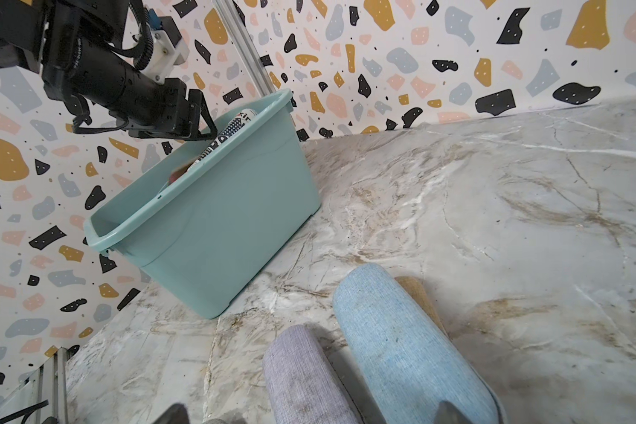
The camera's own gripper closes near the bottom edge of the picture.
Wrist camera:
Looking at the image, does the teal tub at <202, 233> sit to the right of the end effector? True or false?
false

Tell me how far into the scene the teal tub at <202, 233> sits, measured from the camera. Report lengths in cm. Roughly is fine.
36 centimeters

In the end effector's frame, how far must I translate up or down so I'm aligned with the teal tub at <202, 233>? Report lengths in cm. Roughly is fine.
down by 5 centimeters

